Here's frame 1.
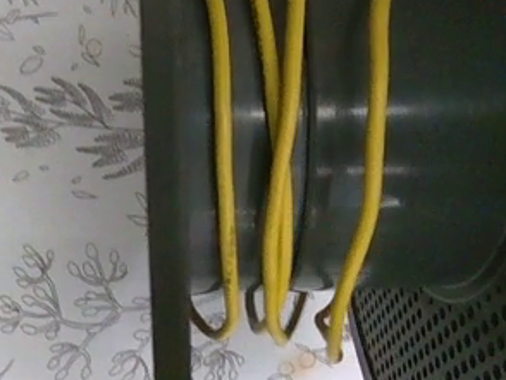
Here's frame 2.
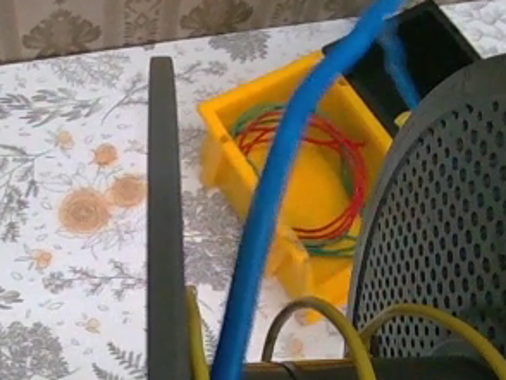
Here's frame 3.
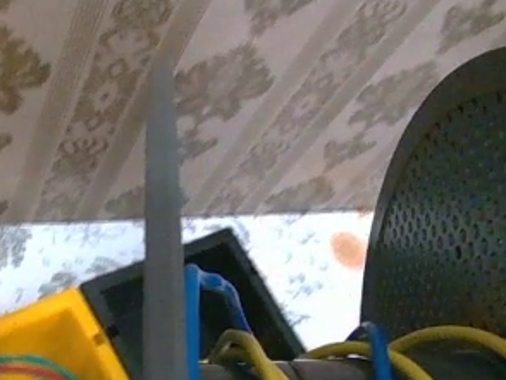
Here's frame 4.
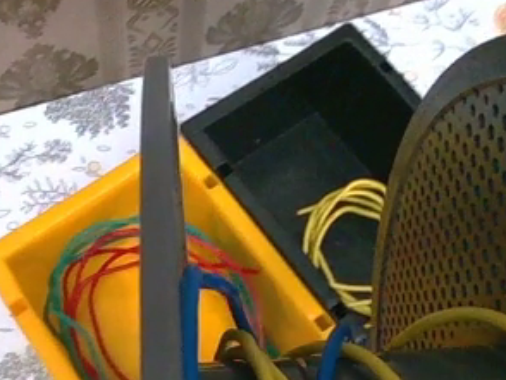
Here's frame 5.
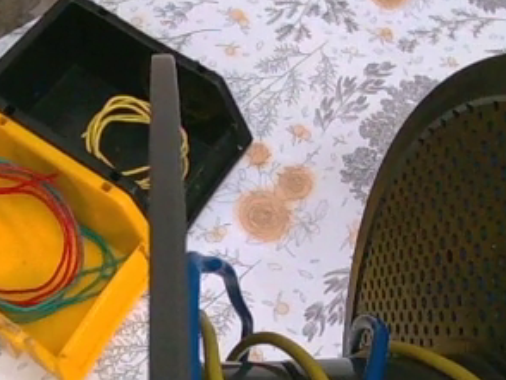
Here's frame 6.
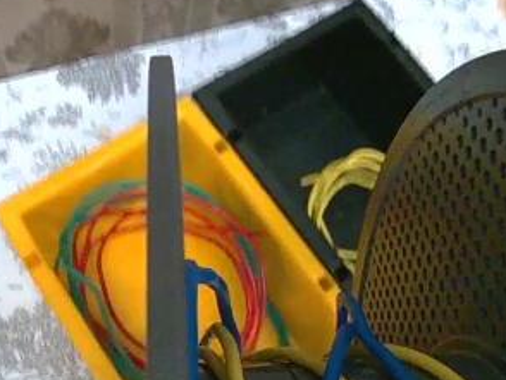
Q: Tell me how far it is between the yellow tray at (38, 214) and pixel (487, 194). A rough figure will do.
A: Roughly 0.24 meters.
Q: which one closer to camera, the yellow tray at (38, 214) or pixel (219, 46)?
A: The yellow tray at (38, 214).
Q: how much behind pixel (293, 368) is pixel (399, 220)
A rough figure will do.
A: Roughly 0.05 meters.
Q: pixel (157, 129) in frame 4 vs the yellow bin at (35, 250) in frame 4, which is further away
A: The yellow bin at (35, 250) in frame 4.
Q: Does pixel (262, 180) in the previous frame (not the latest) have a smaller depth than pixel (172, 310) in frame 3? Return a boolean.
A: False
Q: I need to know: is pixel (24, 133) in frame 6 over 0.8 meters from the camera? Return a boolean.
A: False
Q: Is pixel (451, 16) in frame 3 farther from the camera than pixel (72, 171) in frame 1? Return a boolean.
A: True
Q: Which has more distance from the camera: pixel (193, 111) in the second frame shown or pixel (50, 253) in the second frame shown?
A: Pixel (193, 111) in the second frame shown.
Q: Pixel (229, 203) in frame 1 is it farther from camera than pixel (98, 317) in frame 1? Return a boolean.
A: False
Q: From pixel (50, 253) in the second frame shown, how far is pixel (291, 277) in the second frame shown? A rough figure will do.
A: Roughly 0.19 meters.
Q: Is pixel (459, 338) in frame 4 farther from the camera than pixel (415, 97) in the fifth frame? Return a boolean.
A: False
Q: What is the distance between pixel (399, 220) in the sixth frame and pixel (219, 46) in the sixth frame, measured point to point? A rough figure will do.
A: Roughly 0.31 meters.
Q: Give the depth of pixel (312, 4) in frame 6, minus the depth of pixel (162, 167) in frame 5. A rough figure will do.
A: 0.41 meters.
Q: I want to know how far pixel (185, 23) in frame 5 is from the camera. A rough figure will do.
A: Roughly 0.62 meters.
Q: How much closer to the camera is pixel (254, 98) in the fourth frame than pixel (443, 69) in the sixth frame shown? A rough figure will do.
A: 0.12 meters.
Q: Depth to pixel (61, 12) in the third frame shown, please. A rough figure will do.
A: Roughly 0.32 meters.
